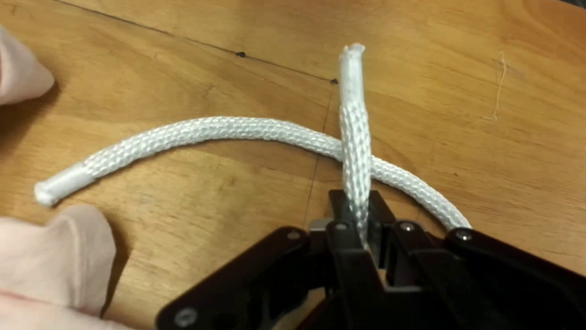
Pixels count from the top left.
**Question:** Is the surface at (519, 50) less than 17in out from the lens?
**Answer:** yes

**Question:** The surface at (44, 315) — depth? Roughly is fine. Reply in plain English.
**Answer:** 6in, roughly.

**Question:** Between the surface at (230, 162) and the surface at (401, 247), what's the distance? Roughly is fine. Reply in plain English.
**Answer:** About 5in.

